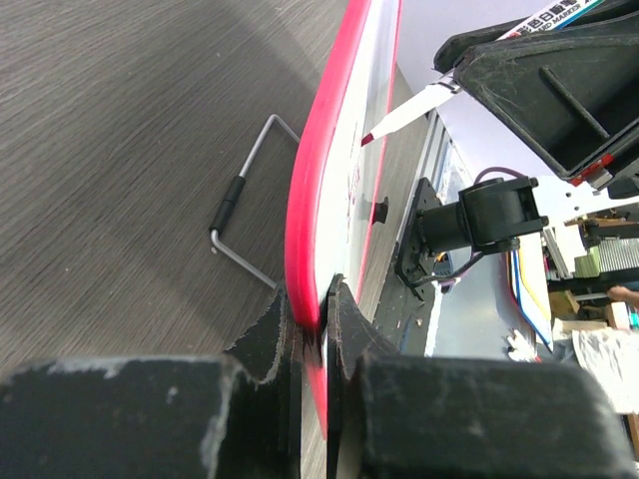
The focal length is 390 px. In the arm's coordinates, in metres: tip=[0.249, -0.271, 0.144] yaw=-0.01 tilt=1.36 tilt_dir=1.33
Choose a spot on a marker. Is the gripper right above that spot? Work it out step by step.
Marker: pixel (560, 14)
Where the gripper would land: (150, 329)
Gap right in the image ~ 0.043 m
Gap up in the image ~ 0.103 m
Image right, in the arm's axes = (cos(yaw), sin(yaw)) = (cos(-0.01), sin(-0.01)) = (1.000, -0.010)
Image up, in the arm's axes = (-sin(yaw), cos(yaw)) = (0.010, 1.000)
Move = gap right * image right + gap up * image up = 0.043 * (1.000, -0.010) + 0.103 * (0.010, 1.000) = (0.044, 0.103) m
New position = tip + move = (0.249, -0.271) + (0.044, 0.103) = (0.293, -0.168) m
Length of the move = sqrt(0.044**2 + 0.103**2) = 0.112 m
Lined up (within 0.02 m)? 0.112 >= 0.02, so no
